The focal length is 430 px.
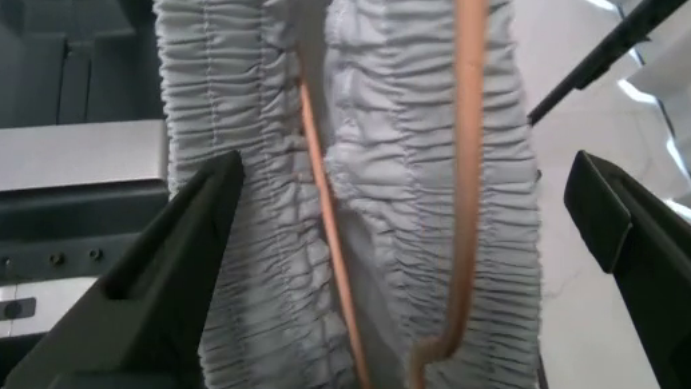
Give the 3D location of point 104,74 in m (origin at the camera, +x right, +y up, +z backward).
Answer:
(-0.191, 0.097, -0.353)

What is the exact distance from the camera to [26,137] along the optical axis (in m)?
0.33

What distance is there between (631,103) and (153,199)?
145.4 cm

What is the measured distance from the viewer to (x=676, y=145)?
4.058 feet

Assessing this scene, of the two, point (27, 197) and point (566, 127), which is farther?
point (566, 127)

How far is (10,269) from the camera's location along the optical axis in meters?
0.32

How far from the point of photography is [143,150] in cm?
33.3

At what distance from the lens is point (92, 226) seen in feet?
1.10

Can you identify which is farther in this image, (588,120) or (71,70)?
(588,120)

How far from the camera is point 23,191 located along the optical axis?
31.9cm

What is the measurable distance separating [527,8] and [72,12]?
1389 mm

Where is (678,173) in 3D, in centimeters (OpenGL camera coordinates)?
(100.6, 6.3, -122.6)

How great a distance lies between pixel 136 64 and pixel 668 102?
149.3 centimetres

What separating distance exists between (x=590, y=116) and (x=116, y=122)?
1.32 m

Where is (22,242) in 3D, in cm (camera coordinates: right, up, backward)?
(-23.3, -3.4, -32.7)

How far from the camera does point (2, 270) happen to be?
31.6 cm

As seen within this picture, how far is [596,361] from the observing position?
101.6cm

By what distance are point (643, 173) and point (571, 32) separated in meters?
0.52

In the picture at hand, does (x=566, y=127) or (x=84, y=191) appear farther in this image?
(x=566, y=127)

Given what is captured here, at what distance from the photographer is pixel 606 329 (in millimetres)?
1046

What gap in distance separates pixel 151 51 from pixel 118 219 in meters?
0.14
